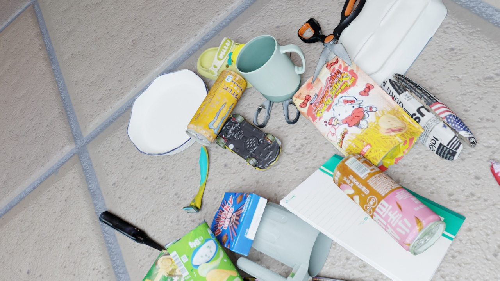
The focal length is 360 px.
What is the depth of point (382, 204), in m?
0.447
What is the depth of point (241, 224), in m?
0.559
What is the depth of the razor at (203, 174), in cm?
69.0
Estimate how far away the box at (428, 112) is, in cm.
54.1
